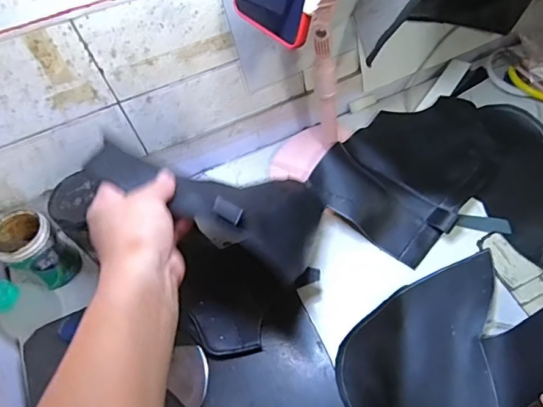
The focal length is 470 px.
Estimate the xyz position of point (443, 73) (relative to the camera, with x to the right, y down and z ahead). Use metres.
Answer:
(0.237, -0.179, 0.619)

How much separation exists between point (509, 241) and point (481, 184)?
3.02 inches

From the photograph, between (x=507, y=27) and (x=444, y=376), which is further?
(x=507, y=27)

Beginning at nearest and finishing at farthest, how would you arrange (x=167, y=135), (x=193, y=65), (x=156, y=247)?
(x=156, y=247), (x=193, y=65), (x=167, y=135)

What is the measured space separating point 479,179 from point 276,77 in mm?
268

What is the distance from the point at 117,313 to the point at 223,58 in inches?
12.19

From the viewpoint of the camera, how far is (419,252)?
0.489 metres

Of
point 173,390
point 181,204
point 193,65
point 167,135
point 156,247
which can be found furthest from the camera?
point 167,135

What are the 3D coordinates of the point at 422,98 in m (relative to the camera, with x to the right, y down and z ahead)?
(0.204, -0.142, 0.610)

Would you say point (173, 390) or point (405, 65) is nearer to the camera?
point (173, 390)

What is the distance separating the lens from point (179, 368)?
43.5 cm

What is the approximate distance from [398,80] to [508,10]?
0.532ft

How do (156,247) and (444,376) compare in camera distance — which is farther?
(444,376)

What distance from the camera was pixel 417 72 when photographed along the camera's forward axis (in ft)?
2.024

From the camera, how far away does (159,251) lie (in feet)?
1.062

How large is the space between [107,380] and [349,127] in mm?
415

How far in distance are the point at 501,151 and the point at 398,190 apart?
14.5 centimetres

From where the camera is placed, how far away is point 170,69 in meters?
0.492

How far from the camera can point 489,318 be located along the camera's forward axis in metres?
0.440

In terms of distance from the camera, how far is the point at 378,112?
0.597 m

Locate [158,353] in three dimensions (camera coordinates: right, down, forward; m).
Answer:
(-0.069, 0.092, 0.302)

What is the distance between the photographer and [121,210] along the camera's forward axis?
338mm

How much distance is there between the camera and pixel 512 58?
1.990 feet
